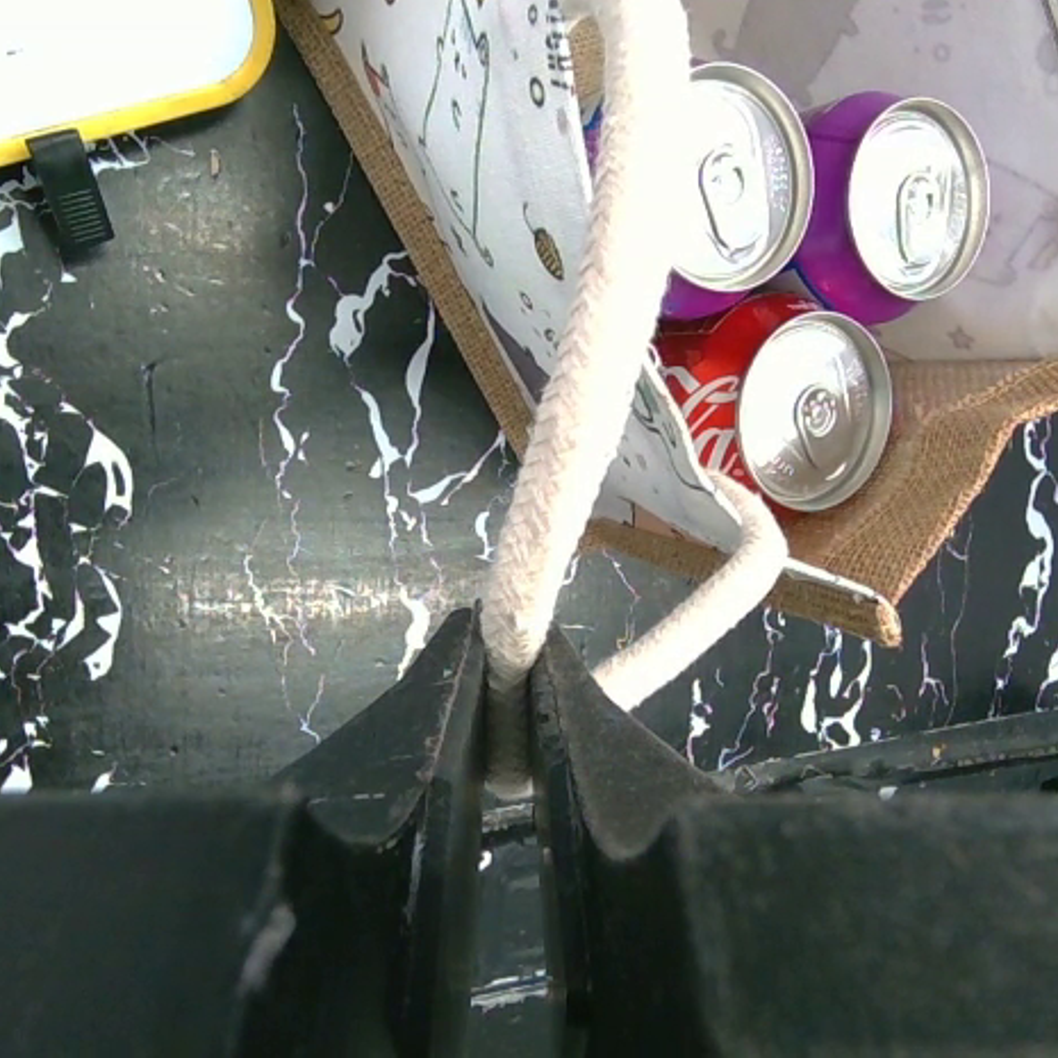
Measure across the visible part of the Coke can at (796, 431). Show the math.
Real span ≈ 6.0 cm
Opposite edges: (751, 298), (823, 509)
Span in pixels = √((823 - 751)² + (509 - 298)²) = 223 px
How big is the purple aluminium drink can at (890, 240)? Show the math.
Real span ≈ 5.8 cm
Opposite edges: (884, 321), (901, 98)
Span in pixels = √((901 - 884)² + (321 - 98)²) = 224 px
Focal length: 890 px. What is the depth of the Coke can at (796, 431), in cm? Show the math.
Depth = focal length · real span / span in pixels = 890 · 6.0 / 223 = 23.9 cm
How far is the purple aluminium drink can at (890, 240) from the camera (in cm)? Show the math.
Depth = focal length · real span / span in pixels = 890 · 5.8 / 224 = 23.0 cm
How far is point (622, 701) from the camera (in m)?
0.160
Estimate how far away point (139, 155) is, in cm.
26.3
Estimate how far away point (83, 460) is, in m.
0.270
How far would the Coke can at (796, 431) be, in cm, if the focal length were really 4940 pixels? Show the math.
Depth = focal length · real span / span in pixels = 4940 · 6.0 / 223 = 132.9 cm
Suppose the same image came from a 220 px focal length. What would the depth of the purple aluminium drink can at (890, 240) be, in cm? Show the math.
Depth = focal length · real span / span in pixels = 220 · 5.8 / 224 = 5.7 cm
